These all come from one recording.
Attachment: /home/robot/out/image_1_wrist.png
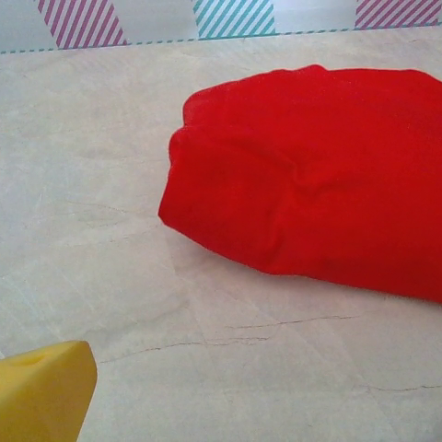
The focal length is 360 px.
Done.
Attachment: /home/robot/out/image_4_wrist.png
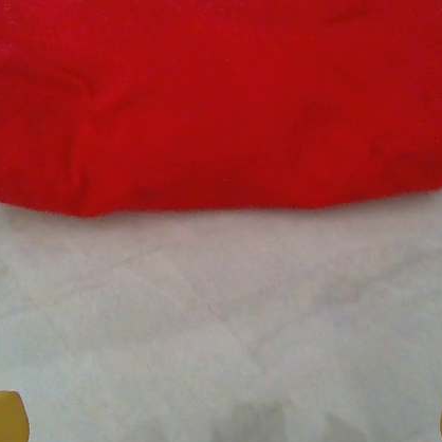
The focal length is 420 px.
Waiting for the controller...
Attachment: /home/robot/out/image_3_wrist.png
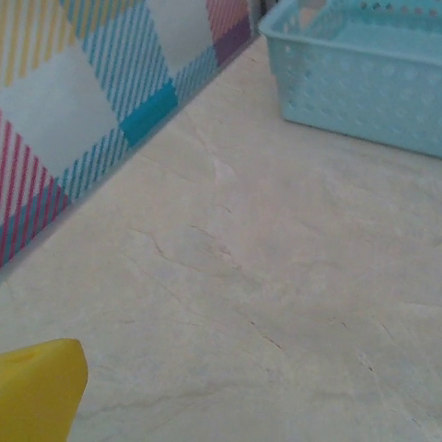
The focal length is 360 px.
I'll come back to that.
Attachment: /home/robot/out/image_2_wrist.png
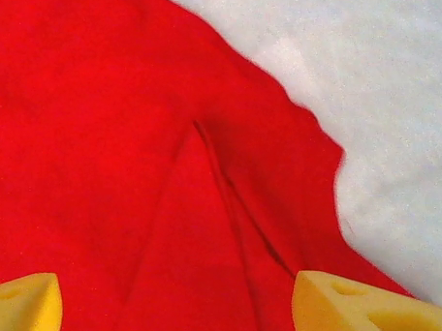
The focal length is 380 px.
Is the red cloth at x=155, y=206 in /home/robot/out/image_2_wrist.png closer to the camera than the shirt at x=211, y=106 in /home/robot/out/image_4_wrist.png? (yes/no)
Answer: no
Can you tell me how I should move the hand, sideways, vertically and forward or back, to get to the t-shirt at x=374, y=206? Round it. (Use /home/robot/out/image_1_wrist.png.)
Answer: right 0.05 m / up 0.01 m / forward 0.08 m
